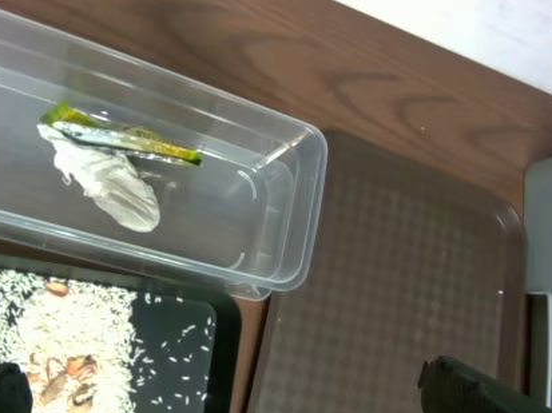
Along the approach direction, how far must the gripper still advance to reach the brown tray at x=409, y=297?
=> 30.9 cm
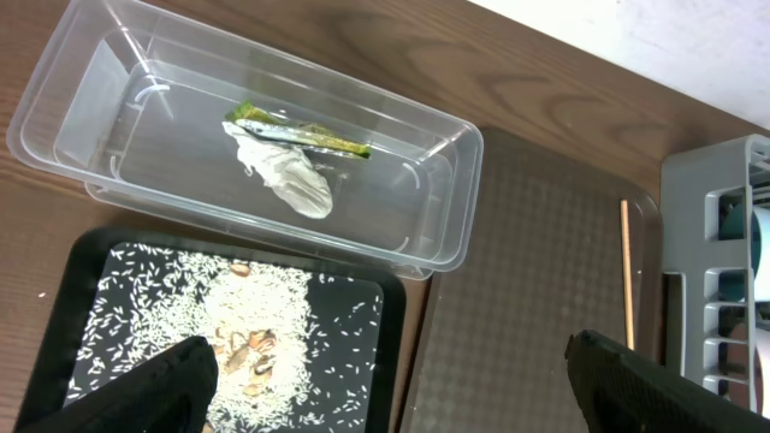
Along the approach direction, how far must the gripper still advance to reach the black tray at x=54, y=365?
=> 14.6 cm
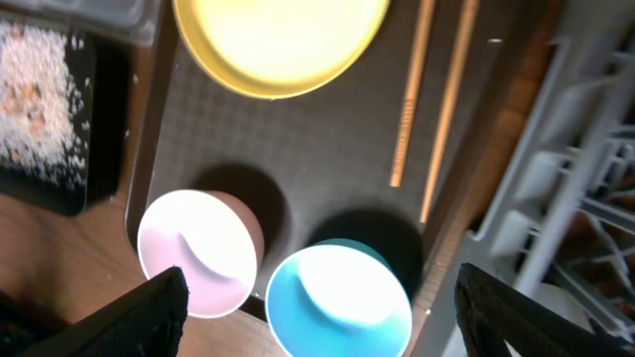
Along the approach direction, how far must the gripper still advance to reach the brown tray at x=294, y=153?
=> 20.5 cm
